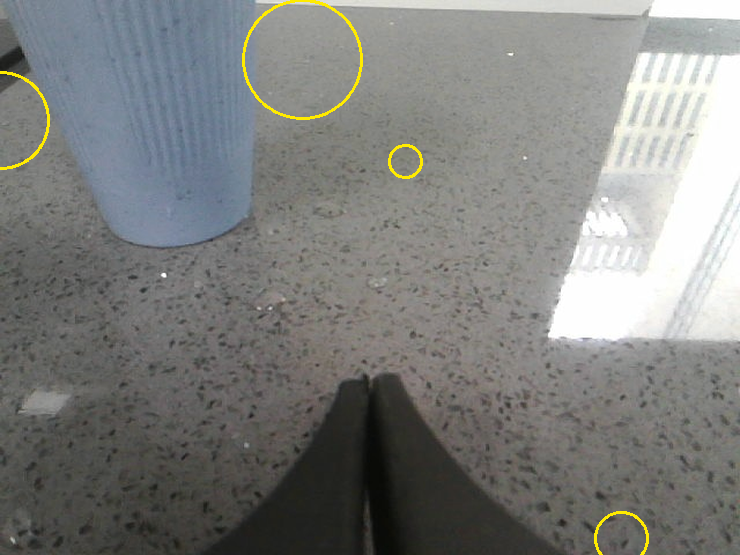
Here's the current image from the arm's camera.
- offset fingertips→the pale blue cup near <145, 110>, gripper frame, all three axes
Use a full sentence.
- Your fingertips get to the pale blue cup near <145, 110> if you move the hand 6.7 cm to the left, 5.5 cm up and 7.6 cm forward.
